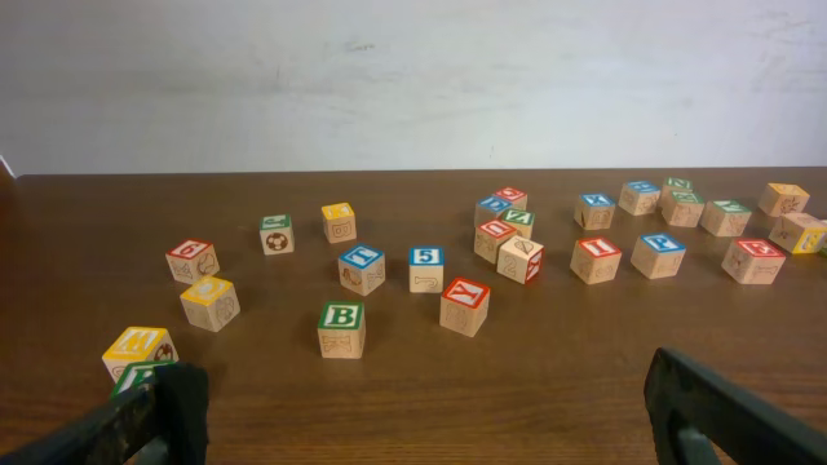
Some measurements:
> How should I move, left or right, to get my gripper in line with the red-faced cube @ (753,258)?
Right
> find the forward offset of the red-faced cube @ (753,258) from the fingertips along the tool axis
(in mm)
256mm
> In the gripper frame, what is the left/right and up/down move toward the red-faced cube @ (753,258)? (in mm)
306mm right and 113mm down
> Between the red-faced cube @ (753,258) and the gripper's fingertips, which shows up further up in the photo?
The red-faced cube @ (753,258)
